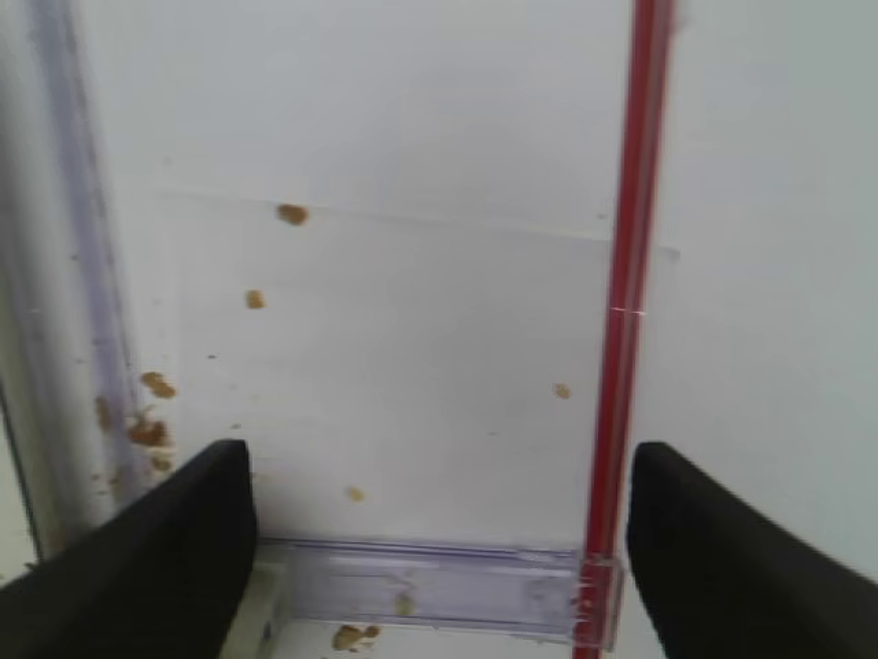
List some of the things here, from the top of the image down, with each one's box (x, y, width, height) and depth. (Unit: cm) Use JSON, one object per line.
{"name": "clear plastic tray", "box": [10, 0, 618, 647], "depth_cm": 20.8}
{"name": "brown crumb", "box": [277, 205, 33, 22], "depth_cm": 20.4}
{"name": "brown crumb", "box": [246, 290, 20, 19], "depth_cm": 21.4}
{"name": "brown crumb", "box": [140, 372, 37, 28], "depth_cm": 22.5}
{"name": "brown crumb", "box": [95, 395, 17, 39], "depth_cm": 22.8}
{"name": "brown crumb", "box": [128, 416, 42, 32], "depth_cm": 23.1}
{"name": "brown crumb", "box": [151, 454, 22, 18], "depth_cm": 23.5}
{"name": "brown crumb", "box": [332, 625, 32, 26], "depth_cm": 25.9}

